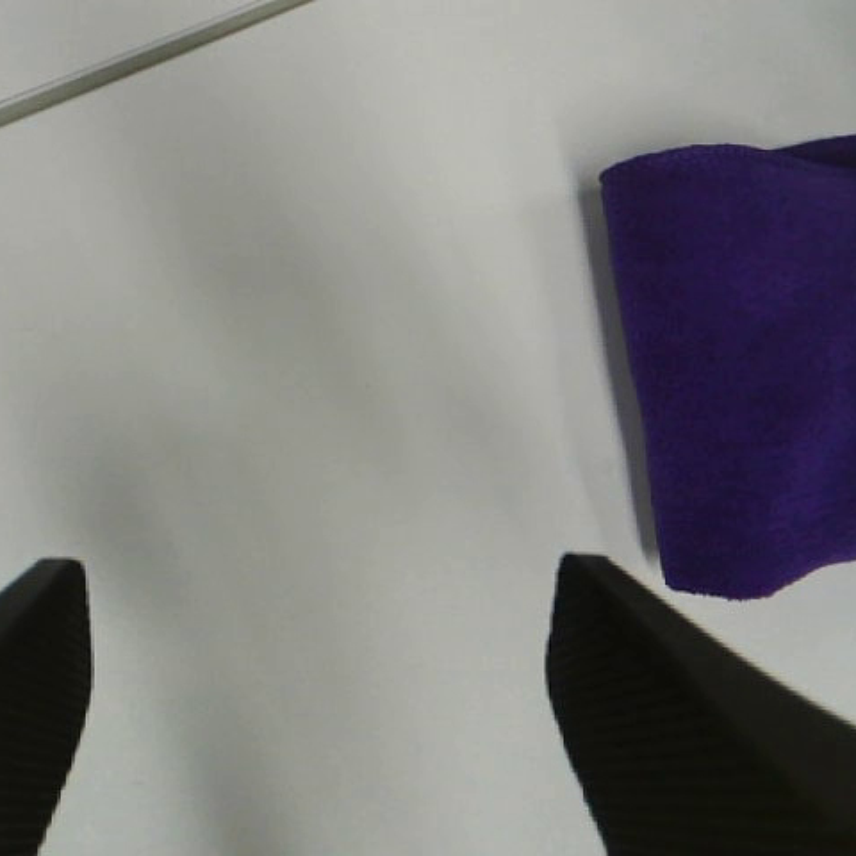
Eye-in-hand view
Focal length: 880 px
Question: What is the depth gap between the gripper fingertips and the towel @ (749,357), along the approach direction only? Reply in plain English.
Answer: Roughly 14.9 centimeters ahead of the tips.

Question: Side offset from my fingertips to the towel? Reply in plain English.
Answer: 13.1 centimeters to the right or so.

